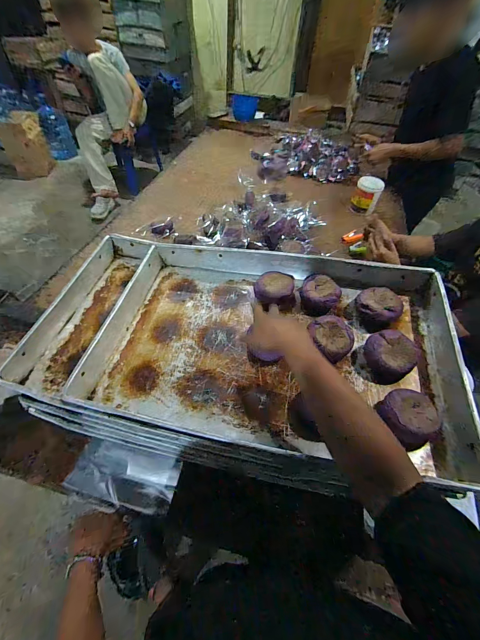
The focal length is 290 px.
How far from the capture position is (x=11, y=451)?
0.59 m

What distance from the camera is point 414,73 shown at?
4.428 ft

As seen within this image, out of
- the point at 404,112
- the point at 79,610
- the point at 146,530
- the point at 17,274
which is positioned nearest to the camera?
the point at 79,610

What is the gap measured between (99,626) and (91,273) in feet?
1.99

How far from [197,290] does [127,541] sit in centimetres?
49.7

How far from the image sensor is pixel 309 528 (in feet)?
1.58

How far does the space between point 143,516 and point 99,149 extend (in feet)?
8.09

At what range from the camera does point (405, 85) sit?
141.3 cm

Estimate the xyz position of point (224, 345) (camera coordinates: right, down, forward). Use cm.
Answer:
(-3.1, 5.2, 57.6)

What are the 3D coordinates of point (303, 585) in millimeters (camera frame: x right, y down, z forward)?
(100, 415, 452)

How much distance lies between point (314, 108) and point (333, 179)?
71.0 cm

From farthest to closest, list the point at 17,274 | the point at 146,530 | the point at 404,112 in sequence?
1. the point at 17,274
2. the point at 404,112
3. the point at 146,530

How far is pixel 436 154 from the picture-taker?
130.4 centimetres

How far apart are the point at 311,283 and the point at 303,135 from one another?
1447 millimetres

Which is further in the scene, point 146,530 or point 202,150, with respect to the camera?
point 202,150

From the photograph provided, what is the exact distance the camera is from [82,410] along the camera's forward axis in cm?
45.6

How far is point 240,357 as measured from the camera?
55.4 cm

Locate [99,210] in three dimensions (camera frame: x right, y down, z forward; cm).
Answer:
(-102.8, -80.1, 211.2)

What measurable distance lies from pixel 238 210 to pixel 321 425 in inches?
36.53

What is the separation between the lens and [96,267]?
0.68 m

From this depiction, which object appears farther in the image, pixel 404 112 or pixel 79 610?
pixel 404 112

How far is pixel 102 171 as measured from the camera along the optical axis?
2232 mm

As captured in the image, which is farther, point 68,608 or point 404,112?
point 404,112
